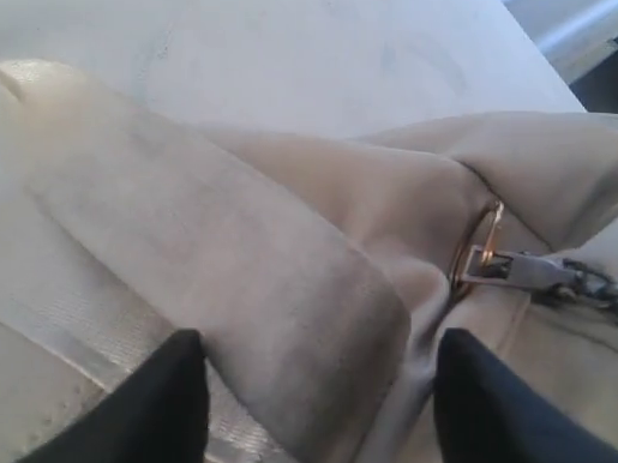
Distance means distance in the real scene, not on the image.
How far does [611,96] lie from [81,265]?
3.290 m

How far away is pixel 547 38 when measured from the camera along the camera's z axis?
6.564 ft

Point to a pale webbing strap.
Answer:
(173,242)

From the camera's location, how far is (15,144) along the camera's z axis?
0.214m

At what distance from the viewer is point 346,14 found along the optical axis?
1.255 ft

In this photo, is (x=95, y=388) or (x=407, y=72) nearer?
(x=95, y=388)

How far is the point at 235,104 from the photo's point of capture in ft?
0.965

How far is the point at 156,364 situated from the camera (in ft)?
0.329

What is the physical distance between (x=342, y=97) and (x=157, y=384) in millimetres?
277

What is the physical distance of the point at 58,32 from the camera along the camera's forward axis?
0.251 metres

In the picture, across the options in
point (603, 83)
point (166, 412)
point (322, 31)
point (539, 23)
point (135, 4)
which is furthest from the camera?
point (603, 83)

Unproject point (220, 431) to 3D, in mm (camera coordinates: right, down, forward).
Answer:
(-28, 63, 190)

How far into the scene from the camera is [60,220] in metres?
0.207

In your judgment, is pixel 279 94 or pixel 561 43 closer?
pixel 279 94

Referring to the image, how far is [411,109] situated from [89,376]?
266 millimetres

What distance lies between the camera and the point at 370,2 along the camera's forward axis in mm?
406

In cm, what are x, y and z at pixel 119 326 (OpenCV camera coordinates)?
(-6.3, 3.2, 19.9)

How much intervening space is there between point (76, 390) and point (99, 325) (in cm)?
2.1
